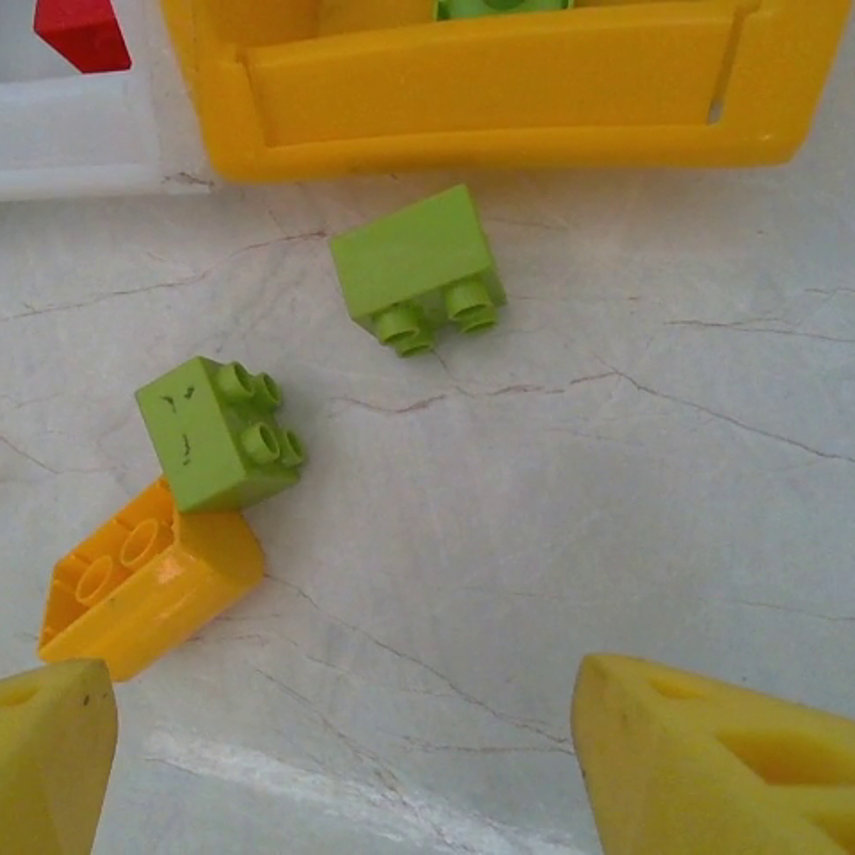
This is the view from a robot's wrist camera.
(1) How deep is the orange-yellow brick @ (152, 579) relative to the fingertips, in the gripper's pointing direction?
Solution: 5.8 centimetres
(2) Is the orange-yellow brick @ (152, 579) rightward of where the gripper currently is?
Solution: no
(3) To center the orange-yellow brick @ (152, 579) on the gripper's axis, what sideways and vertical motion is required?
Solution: 4.2 centimetres to the left and 2.7 centimetres down
